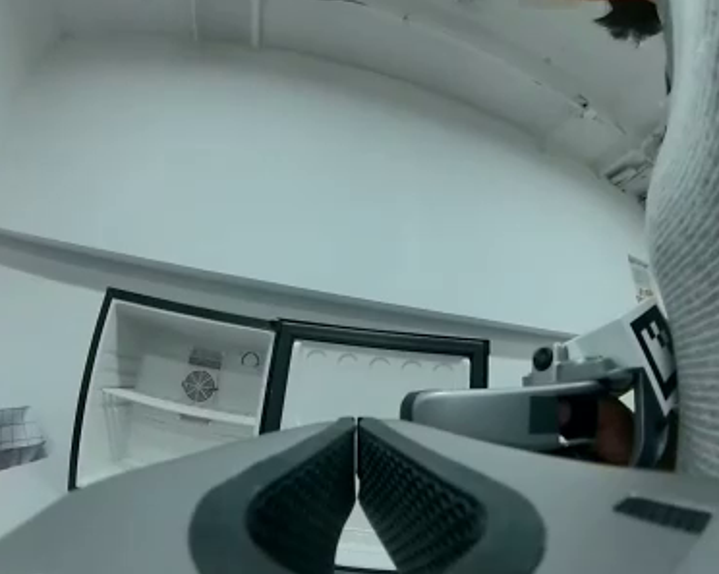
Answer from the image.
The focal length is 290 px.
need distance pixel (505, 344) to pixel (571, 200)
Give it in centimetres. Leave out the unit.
147.5

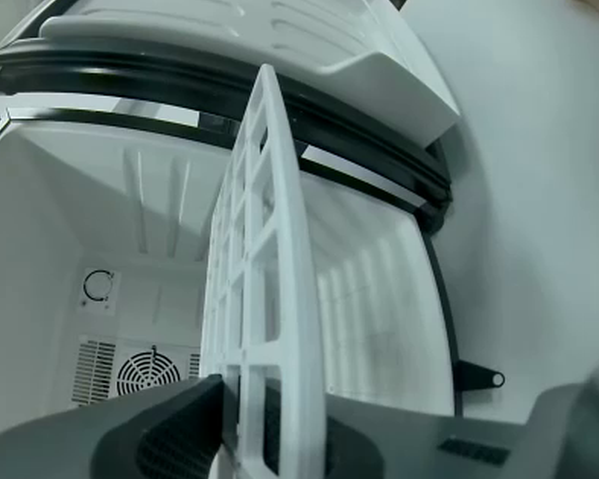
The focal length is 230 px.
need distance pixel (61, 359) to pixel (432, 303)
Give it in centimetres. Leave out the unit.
42.7

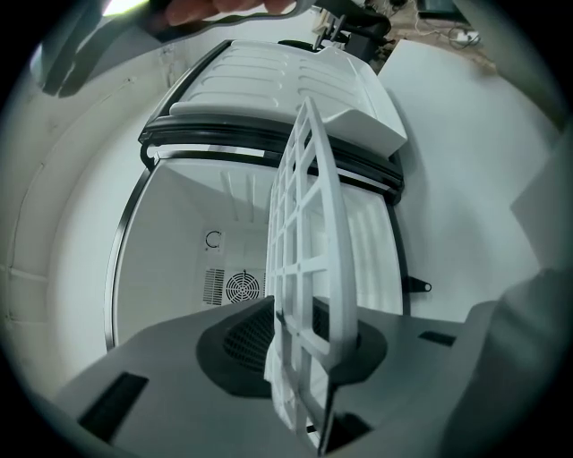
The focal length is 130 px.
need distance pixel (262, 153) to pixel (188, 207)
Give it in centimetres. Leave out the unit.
20.2

